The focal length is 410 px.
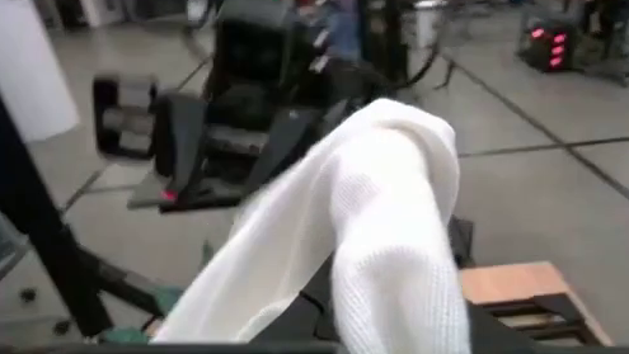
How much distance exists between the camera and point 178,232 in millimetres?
2523

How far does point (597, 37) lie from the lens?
4.398 metres

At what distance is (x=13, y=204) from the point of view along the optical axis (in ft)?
1.622

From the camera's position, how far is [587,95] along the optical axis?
382.5 cm

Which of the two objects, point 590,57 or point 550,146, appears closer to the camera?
point 550,146

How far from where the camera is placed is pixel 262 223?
12.9 centimetres

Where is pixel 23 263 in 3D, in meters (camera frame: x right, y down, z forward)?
(-1.653, 0.494, 2.391)

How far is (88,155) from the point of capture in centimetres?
372.5

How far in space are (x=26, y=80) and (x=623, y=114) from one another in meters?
5.283

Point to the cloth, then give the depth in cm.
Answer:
[369, 265], 7.2 cm

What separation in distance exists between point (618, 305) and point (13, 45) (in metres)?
4.807

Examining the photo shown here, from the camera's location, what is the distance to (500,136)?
3.310 meters

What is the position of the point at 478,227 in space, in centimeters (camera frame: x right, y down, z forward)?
(93.6, 29.0, 230.8)

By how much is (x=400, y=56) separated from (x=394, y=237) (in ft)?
4.483

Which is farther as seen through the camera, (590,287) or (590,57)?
(590,57)

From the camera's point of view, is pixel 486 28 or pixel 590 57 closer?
pixel 590 57

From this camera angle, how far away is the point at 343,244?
82 millimetres

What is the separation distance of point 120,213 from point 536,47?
4664 mm
